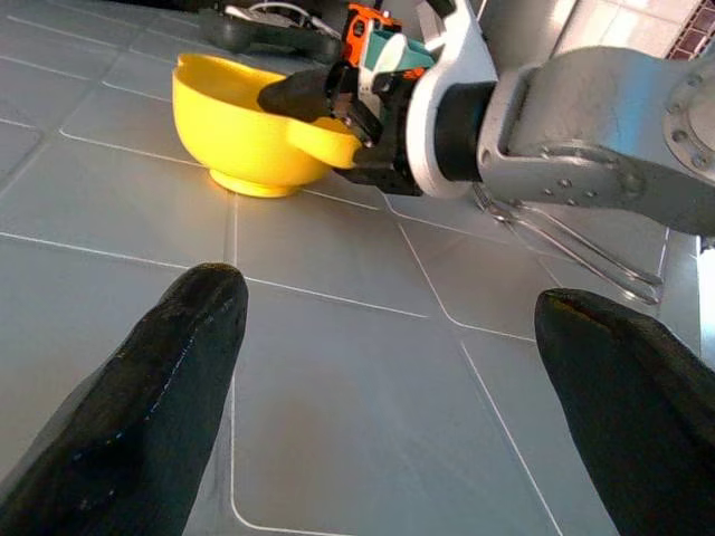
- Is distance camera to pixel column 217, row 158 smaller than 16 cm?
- No
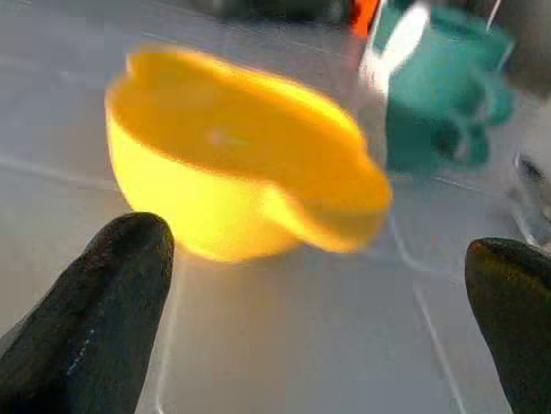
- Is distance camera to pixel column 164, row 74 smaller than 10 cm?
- No
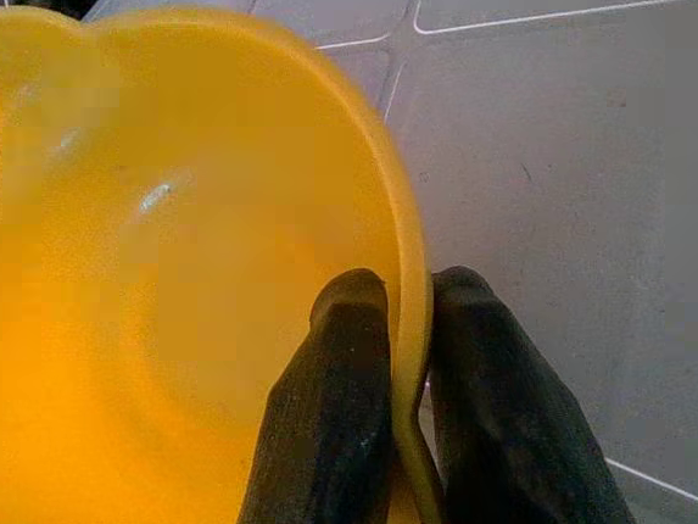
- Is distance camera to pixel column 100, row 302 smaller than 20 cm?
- Yes
